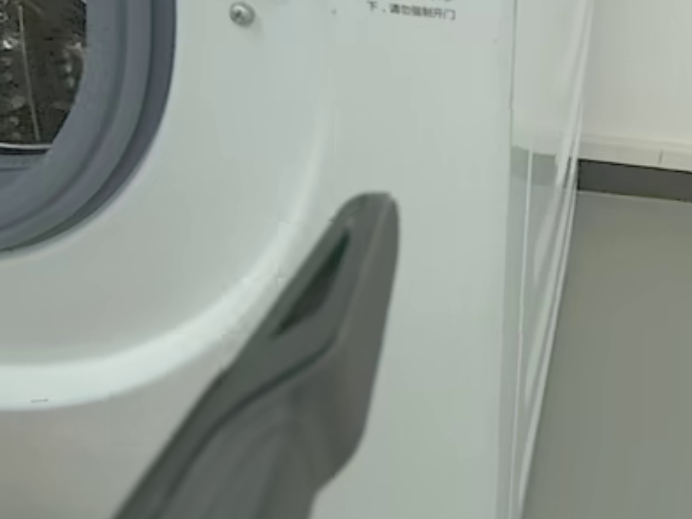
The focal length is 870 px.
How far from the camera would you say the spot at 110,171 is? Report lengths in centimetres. 39.8
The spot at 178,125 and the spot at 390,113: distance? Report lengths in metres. 0.102
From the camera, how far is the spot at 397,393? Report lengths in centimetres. 40.3
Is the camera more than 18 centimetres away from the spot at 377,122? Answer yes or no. yes
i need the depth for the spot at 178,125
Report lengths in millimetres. 372
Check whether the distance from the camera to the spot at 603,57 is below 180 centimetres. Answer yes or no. yes
